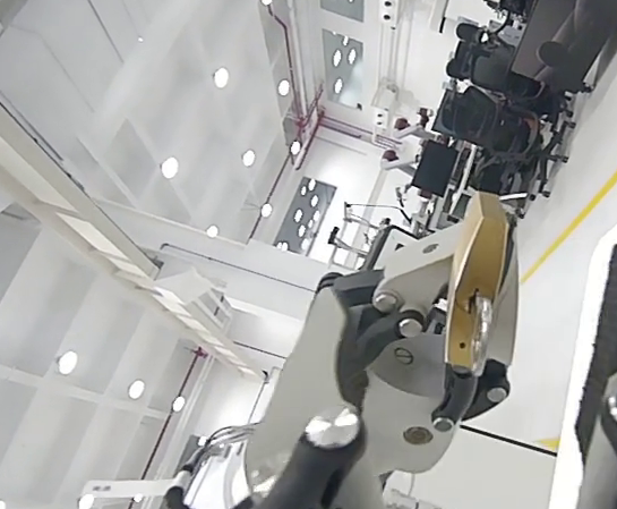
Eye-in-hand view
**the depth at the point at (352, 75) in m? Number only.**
6.15

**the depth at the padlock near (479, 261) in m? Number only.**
0.16

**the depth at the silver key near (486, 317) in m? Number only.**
0.16

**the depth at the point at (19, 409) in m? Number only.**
4.71

